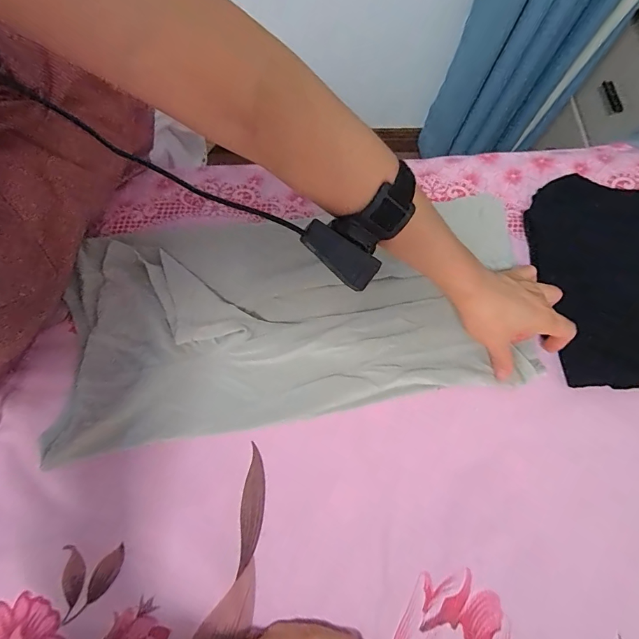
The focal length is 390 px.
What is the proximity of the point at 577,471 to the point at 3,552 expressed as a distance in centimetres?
58.8

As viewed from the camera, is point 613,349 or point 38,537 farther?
point 613,349

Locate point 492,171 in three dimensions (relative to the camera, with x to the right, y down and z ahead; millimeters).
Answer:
(236, -201, 532)

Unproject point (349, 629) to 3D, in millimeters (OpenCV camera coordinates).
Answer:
(29, 298, 375)

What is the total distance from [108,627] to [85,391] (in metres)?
0.223

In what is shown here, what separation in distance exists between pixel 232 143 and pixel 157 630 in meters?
0.435

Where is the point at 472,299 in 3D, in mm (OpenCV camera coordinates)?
(139, -18, 355)

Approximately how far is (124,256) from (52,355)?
0.140 meters

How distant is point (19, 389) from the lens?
1.438ft

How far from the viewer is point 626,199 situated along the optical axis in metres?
0.490

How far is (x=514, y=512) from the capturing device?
0.405 meters

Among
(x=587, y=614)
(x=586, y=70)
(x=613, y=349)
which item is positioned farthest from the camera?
(x=586, y=70)

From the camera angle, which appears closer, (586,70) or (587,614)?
(587,614)

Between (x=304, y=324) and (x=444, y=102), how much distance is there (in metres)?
0.872

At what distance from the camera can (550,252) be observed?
1.587 ft

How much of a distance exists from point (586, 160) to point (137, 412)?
2.136 feet

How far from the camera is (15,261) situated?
40.1cm

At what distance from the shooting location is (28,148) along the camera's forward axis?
1.326 ft

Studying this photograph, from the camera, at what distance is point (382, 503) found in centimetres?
40.1

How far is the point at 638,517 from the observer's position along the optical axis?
0.400 meters

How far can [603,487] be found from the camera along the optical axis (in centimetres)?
40.9

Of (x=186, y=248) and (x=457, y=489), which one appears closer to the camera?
(x=457, y=489)

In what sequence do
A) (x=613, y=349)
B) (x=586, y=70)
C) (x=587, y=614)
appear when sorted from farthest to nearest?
(x=586, y=70), (x=613, y=349), (x=587, y=614)
